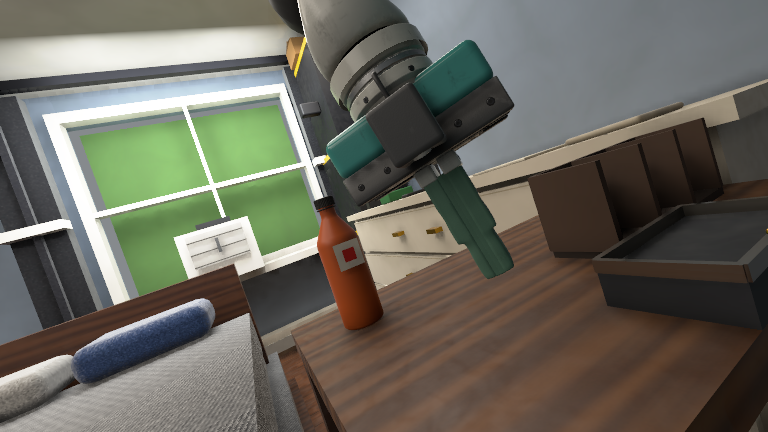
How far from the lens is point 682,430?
165 mm

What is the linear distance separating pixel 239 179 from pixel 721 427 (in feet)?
9.889

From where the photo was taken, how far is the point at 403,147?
0.170 m

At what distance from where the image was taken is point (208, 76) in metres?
2.827

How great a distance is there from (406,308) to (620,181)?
0.366 metres

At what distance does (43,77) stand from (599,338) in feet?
10.574

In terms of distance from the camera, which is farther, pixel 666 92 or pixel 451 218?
pixel 666 92

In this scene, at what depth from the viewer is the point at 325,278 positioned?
3.113 m

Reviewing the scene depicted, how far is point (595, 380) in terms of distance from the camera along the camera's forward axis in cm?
21.8

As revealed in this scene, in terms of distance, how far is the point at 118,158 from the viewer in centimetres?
264.1

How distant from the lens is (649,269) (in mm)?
260

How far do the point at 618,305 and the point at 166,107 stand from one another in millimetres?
3223

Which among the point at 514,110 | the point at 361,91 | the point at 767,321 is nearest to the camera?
the point at 361,91

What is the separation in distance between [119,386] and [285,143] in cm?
248.2

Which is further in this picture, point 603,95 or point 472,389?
point 603,95

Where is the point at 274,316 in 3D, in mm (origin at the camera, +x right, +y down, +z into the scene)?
(-1014, 930, 2888)

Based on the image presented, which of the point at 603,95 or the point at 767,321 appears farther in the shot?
the point at 603,95

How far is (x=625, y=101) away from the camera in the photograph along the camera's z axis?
115.5 cm

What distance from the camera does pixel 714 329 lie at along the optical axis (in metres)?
0.228

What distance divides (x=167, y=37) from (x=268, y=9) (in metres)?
0.732

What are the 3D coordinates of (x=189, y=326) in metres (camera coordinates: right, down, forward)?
(-0.889, 0.505, 1.426)

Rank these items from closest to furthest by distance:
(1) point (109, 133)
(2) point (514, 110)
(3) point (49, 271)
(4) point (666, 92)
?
(4) point (666, 92) < (2) point (514, 110) < (3) point (49, 271) < (1) point (109, 133)

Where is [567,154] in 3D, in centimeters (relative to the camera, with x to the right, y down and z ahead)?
(44.2, -14.8, 75.1)
